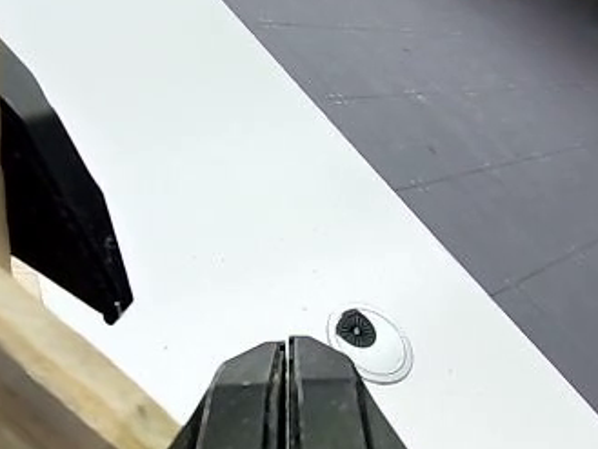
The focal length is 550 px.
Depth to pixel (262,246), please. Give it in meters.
The depth of pixel (262,246) is 0.354 meters.
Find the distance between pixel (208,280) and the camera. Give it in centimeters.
The distance between the lens and pixel (208,280) is 31.4 centimeters.
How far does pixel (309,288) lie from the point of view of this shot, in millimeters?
From the lens, pixel (309,288) is about 344 millimeters away.
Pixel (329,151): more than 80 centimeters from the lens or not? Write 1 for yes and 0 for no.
0
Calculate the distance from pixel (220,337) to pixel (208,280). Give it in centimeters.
Between pixel (220,337) and pixel (208,280), the distance is 3.9 centimeters.
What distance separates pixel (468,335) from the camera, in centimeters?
The estimated depth of pixel (468,335) from the camera is 37.1 centimeters.
